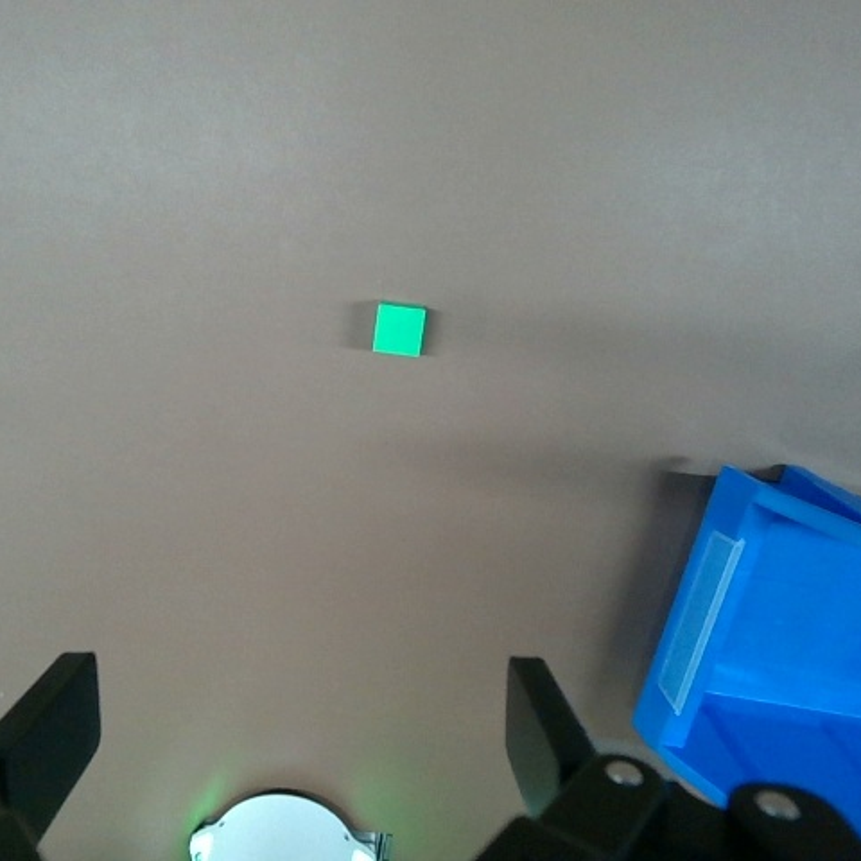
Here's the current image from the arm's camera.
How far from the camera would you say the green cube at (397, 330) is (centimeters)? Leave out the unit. 52.2
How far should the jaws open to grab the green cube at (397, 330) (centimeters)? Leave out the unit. 3.8
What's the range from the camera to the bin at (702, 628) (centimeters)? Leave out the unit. 53.9
